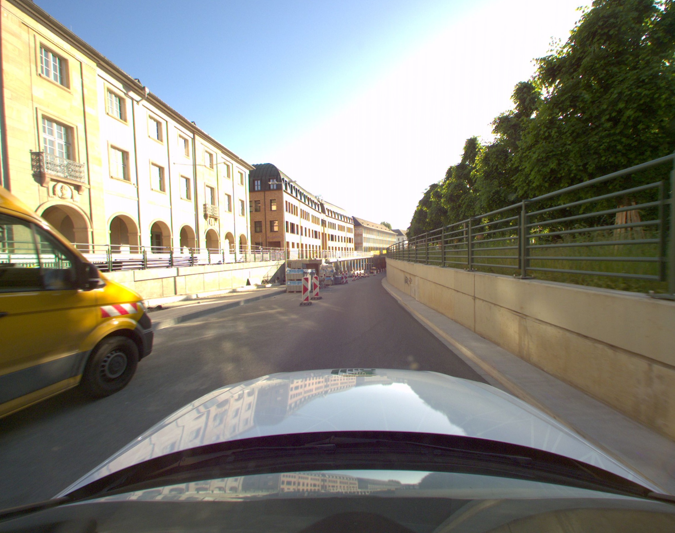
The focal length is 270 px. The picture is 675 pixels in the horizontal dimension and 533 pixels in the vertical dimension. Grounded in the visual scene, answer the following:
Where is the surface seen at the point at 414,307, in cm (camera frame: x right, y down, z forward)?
(265, 140, 930)

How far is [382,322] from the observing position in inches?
297

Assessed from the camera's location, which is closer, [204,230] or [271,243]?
[204,230]

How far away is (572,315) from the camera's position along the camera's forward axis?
2.99m

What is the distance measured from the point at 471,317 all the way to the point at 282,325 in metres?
4.69

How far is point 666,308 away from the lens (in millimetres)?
2055

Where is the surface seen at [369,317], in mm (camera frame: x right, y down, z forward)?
(999, 1536, 8375)

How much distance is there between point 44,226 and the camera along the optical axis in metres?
2.87

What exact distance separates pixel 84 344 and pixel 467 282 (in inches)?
249

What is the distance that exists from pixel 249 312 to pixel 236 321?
1.70m

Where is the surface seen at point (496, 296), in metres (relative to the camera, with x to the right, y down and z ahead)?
(2.79, 0.51, 4.66)

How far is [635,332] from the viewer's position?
7.51 ft

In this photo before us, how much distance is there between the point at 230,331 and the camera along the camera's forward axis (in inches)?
270

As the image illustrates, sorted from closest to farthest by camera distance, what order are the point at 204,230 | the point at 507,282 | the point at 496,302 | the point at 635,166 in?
the point at 635,166 < the point at 507,282 < the point at 496,302 < the point at 204,230

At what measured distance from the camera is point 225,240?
124 feet

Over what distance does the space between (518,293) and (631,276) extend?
1584 millimetres

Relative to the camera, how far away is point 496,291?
4.68 meters

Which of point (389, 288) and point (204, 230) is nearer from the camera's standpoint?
point (389, 288)

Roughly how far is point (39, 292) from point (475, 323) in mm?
6462

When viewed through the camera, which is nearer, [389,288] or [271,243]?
[389,288]

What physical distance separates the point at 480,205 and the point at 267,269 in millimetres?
23177

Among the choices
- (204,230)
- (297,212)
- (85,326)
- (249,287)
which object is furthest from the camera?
(297,212)

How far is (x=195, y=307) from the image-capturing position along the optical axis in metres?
10.6
